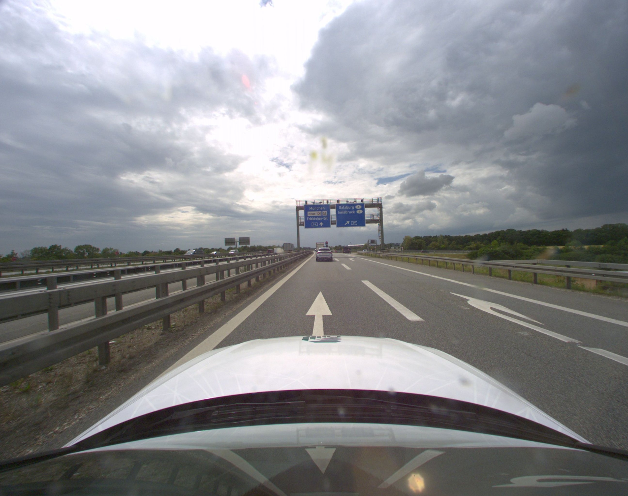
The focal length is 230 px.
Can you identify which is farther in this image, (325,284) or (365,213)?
(365,213)

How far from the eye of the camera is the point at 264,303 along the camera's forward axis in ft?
21.1

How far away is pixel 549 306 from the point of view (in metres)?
5.64

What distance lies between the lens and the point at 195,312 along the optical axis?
19.0 feet

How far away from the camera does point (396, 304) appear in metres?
6.10

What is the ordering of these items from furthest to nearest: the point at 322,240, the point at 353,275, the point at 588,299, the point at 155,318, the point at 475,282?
1. the point at 322,240
2. the point at 353,275
3. the point at 475,282
4. the point at 588,299
5. the point at 155,318

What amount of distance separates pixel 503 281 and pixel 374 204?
33908 millimetres

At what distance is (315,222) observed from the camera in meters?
42.3

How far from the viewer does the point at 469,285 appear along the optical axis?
8.83 meters

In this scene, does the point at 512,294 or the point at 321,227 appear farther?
the point at 321,227

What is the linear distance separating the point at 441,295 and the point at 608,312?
3.29 m

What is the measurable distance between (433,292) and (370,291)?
6.67 ft

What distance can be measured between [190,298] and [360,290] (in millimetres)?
5354

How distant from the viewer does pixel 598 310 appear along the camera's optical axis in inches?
208

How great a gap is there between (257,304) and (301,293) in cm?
174

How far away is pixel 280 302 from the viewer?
261 inches

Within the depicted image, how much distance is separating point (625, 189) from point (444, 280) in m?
5.95

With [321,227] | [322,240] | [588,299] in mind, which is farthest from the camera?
[322,240]

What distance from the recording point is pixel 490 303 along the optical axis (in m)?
6.10

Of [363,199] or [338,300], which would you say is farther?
[363,199]

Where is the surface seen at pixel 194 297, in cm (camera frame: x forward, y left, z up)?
(499, 264, -106)

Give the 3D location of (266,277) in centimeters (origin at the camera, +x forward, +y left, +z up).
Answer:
(1243, 273, -162)

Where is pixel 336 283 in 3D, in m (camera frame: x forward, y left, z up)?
(10.10, -0.78, -1.55)
